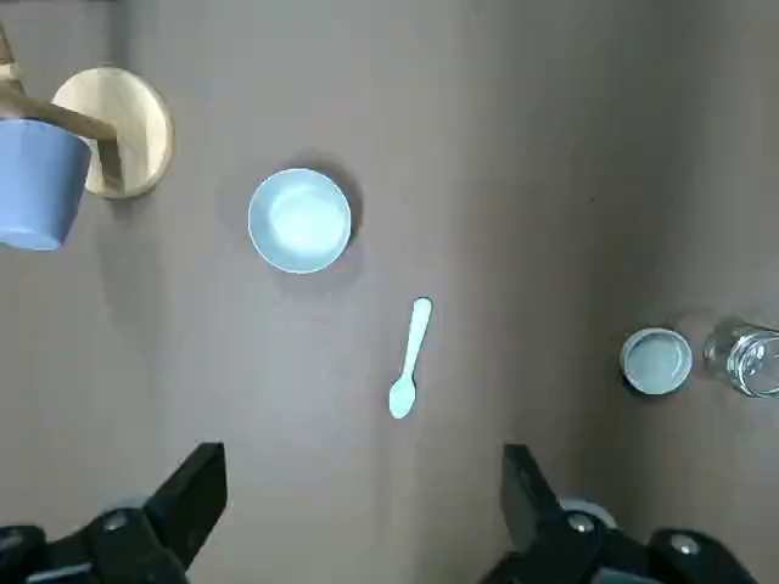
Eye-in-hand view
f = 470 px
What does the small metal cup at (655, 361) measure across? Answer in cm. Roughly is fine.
Roughly 9 cm

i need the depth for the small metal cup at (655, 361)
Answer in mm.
Roughly 597 mm

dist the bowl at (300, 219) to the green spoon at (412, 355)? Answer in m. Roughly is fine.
Roughly 0.22 m

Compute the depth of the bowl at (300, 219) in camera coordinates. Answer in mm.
Roughly 580 mm

